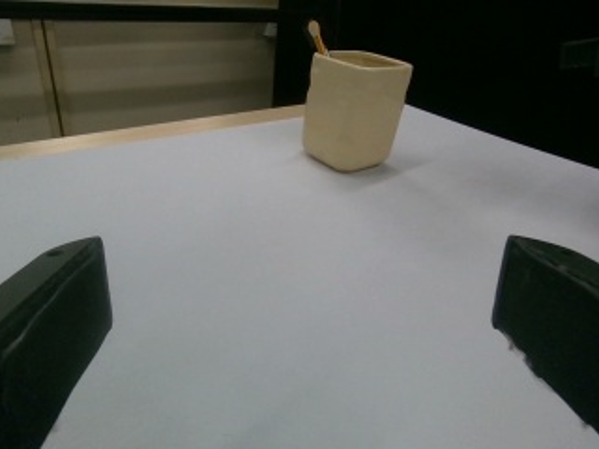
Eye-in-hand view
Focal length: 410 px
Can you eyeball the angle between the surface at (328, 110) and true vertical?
1 degree
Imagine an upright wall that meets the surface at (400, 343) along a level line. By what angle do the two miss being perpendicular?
0 degrees
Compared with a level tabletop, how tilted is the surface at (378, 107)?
88 degrees
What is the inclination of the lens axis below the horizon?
31 degrees
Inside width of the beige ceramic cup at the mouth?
0.083 m
